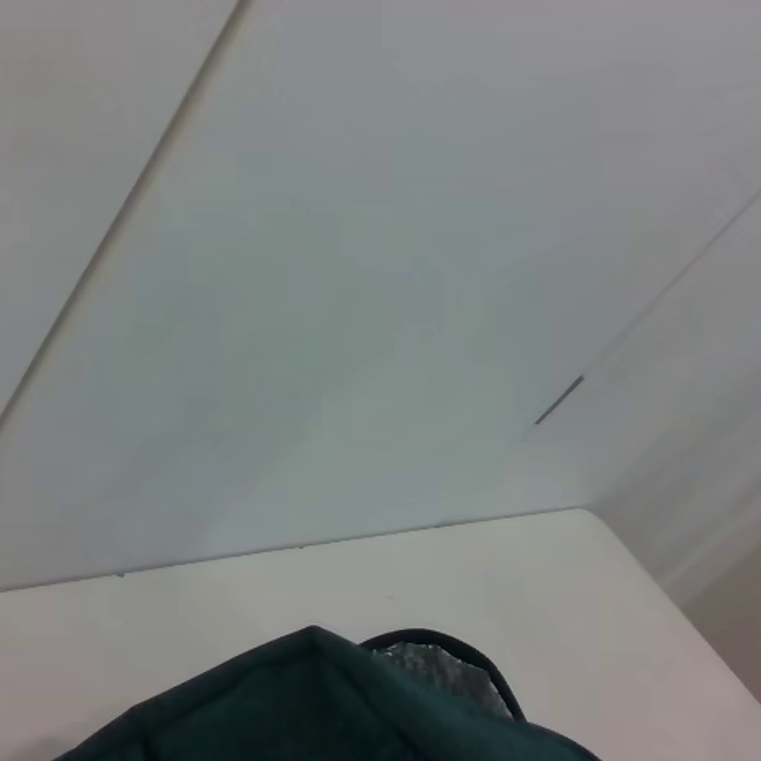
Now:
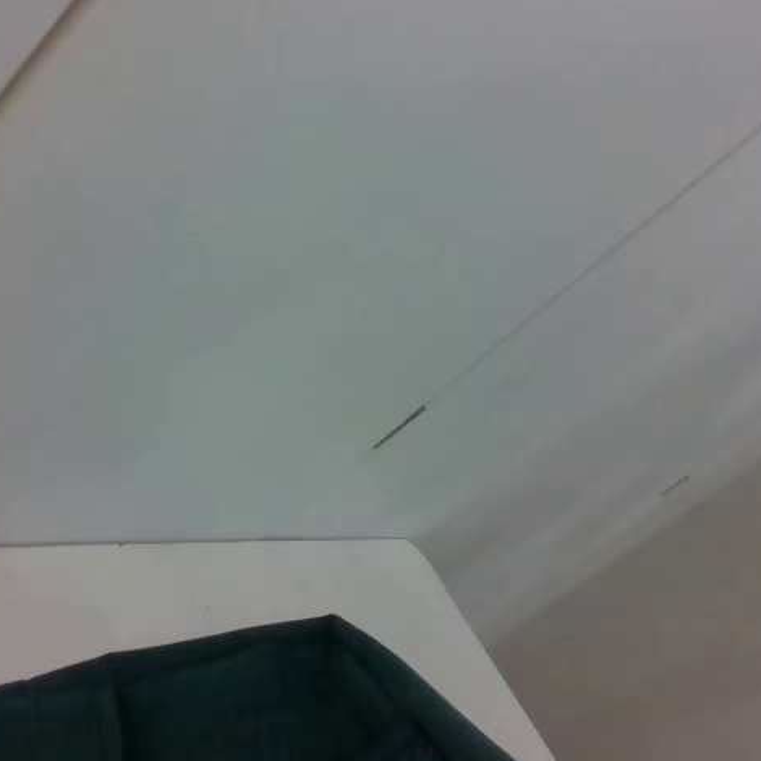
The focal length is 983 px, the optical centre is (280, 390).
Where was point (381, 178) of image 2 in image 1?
[502, 172]
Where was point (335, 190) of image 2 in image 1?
[459, 191]
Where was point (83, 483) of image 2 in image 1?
[257, 496]
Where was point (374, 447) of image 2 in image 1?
[534, 424]
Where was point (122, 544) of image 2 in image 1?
[300, 547]
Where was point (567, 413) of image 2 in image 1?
[735, 361]
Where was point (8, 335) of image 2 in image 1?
[174, 375]
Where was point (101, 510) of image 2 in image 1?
[276, 518]
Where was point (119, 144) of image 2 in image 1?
[250, 192]
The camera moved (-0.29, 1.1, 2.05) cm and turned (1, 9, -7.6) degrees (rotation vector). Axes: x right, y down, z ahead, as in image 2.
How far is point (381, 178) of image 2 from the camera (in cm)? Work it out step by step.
Match in image 1: (502, 172)
Lens distortion: small
Without the rotation = (502, 172) rotated by (-1, -9, 7.6) degrees = (369, 215)
Shift in y = 215 - 178 = 37 px
Pixels from centre = 215 - 390 = -175 px
Depth = (focal length * move down - pixels from centre * move ahead) / shift = (983 * 1.1 - (-175) * 2.05) / 37 = (1081.3 - (-358.75)) / 37 = 1440.05 / 37 = 38.9 cm
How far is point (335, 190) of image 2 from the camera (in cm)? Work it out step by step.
Match in image 1: (459, 191)
Lens distortion: small
Without the rotation = (459, 191) rotated by (-1, -9, 7.6) degrees = (326, 227)
Shift in y = 227 - 190 = 37 px
Pixels from centre = 227 - 390 = -163 px
Depth = (focal length * move down - pixels from centre * move ahead) / shift = (983 * 1.1 - (-163) * 2.05) / 37 = (1081.3 - (-334.15)) / 37 = 1415.45 / 37 = 38.3 cm
